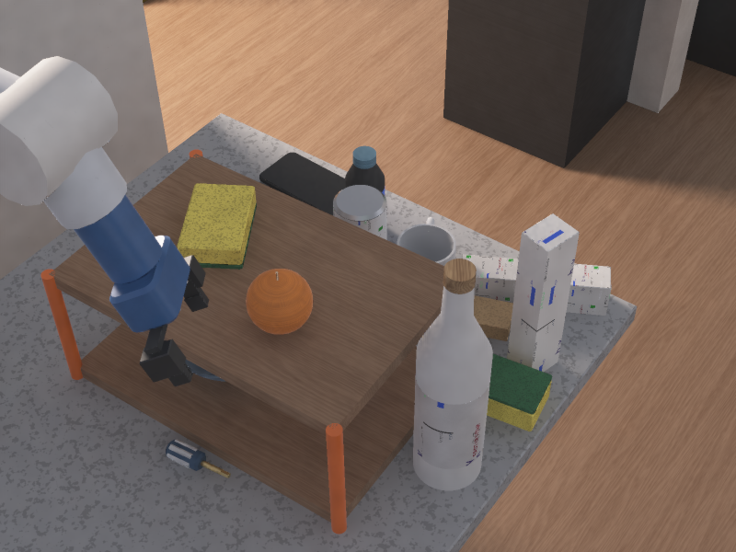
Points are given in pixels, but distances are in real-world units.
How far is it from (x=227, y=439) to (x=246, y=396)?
0.063 meters

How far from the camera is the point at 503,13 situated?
239.3 centimetres

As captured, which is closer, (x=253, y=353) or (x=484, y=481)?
(x=253, y=353)

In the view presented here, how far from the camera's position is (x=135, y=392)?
131.4 cm

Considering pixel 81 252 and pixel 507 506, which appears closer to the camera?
pixel 81 252

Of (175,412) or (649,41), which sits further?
(649,41)

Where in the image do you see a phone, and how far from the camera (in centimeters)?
(304, 181), 159.0 centimeters

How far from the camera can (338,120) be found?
8.819ft

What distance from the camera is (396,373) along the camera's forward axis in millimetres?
1330

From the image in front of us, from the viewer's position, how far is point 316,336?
1169 millimetres

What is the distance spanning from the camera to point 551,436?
2033 millimetres

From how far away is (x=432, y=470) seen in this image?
1.217 meters

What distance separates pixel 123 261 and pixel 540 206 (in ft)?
5.585

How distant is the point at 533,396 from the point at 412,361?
152 millimetres

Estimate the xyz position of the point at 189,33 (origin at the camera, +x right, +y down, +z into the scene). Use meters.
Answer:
(-0.465, -0.630, 2.956)

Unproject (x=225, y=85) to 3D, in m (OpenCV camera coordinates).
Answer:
(-0.349, -0.469, 2.794)

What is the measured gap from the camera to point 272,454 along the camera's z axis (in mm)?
1250

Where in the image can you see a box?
[542,293]

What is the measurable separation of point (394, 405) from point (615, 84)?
1529 mm
